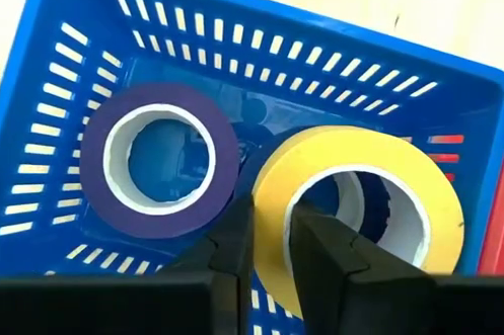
**If a laser pointer held at the purple tape roll near [148, 219] put its dot on the yellow tape roll near [327, 151], in which direction across the image was it shining, left or right?**
Right.

**If you covered the half of the photo that does show the purple tape roll near [148, 219], which half would stay visible, right or left?**
Right.

**Reading the image from its top edge downward, does the purple tape roll near [148, 219] come before the yellow tape roll near [327, 151]?**
No.

